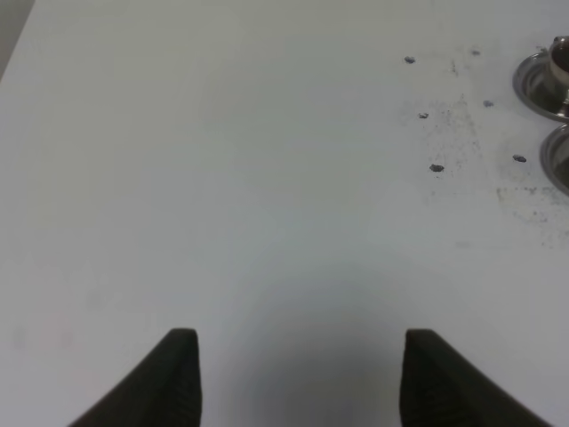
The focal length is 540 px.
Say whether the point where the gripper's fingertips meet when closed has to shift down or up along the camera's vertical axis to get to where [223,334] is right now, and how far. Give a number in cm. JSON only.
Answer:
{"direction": "down", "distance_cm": 5.0}

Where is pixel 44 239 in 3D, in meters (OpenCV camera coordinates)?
(-0.188, 0.017, 0.419)

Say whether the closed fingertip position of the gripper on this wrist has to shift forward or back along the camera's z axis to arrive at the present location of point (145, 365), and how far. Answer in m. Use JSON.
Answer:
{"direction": "back", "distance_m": 0.022}

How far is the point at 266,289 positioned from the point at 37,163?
0.233m

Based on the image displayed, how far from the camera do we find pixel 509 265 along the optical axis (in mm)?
397

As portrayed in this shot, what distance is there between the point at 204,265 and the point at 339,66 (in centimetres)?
25.0

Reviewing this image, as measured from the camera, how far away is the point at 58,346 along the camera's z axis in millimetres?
369

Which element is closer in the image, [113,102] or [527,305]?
[527,305]

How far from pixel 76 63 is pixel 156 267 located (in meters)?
0.259

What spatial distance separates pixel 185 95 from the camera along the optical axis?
0.510m

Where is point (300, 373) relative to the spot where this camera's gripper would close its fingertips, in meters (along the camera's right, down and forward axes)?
(0.004, 0.072, 0.231)

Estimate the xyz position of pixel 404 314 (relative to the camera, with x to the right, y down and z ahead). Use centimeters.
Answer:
(8.1, 6.8, 37.6)

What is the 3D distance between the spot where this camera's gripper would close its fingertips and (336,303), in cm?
26.3

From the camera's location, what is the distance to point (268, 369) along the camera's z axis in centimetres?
35.7

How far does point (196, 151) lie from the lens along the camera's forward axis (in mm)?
468

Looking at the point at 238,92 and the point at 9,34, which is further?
the point at 9,34

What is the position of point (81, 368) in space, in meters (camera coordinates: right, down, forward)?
(-0.137, 0.100, 0.359)

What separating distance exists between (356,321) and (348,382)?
42 mm

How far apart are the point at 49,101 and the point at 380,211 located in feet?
1.062

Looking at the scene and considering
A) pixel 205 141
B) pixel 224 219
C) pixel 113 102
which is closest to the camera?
pixel 224 219

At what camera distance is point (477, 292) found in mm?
385

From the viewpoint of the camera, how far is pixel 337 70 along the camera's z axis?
0.527 metres

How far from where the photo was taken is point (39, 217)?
0.431 meters

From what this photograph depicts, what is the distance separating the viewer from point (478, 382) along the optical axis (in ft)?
0.315

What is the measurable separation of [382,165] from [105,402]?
15.33 inches

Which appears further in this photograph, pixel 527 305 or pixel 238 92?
pixel 238 92

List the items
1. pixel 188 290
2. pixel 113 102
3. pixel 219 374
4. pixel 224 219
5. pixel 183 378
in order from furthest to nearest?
pixel 113 102
pixel 224 219
pixel 188 290
pixel 219 374
pixel 183 378
